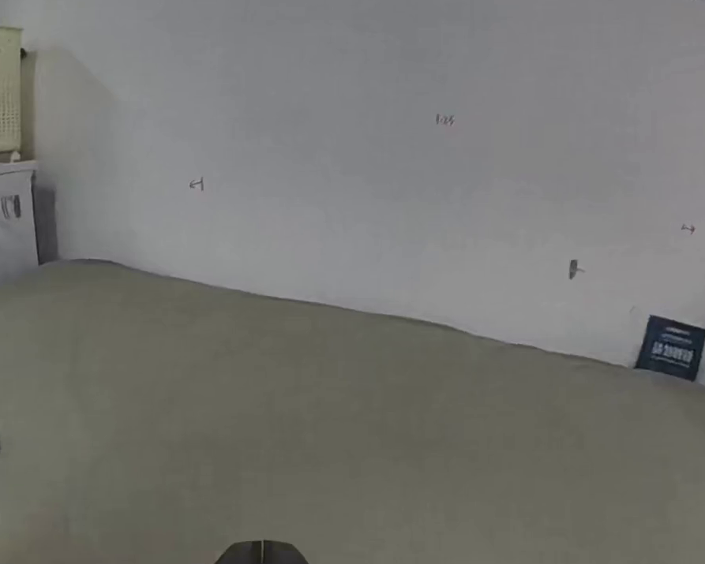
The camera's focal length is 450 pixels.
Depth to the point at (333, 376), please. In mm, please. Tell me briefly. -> About 697 millimeters from the camera.
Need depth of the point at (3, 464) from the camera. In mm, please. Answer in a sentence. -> Its depth is about 361 millimeters.
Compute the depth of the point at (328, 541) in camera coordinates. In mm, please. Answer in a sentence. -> The point at (328, 541) sits about 363 millimeters away.
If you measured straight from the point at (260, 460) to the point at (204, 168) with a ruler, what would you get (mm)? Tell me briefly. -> Approximately 910 millimeters.
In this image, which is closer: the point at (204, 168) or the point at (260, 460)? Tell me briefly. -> The point at (260, 460).
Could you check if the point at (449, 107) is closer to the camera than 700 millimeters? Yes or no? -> No.
